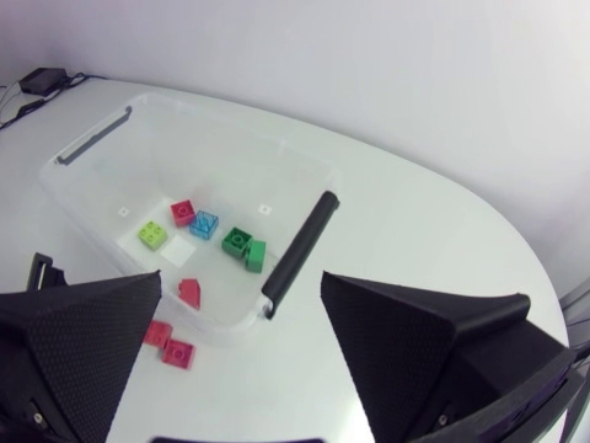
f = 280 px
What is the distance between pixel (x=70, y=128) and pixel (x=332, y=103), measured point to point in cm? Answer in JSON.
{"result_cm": 63.7}
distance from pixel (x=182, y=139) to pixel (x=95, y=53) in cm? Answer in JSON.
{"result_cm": 67.4}
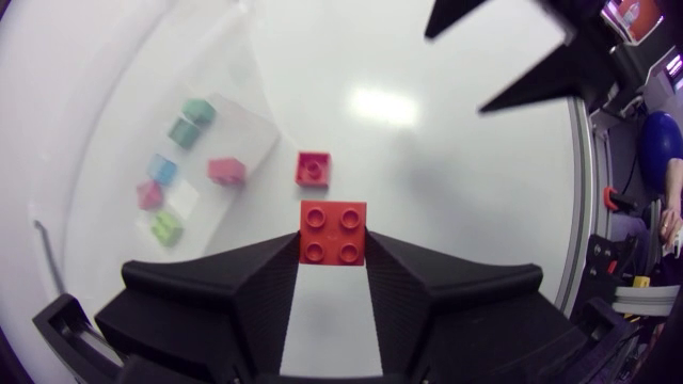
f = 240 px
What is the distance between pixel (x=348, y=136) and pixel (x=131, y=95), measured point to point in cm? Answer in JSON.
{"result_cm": 42.6}
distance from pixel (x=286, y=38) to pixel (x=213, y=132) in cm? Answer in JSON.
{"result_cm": 17.2}
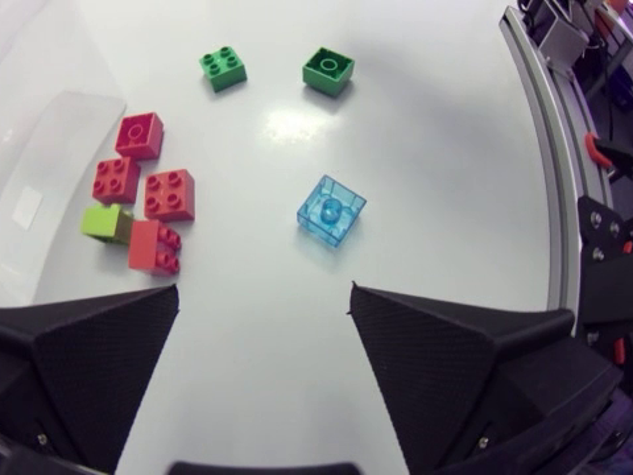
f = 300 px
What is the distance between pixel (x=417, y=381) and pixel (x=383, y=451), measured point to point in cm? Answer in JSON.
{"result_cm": 15.0}
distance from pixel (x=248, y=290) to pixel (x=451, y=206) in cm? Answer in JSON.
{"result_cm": 15.8}
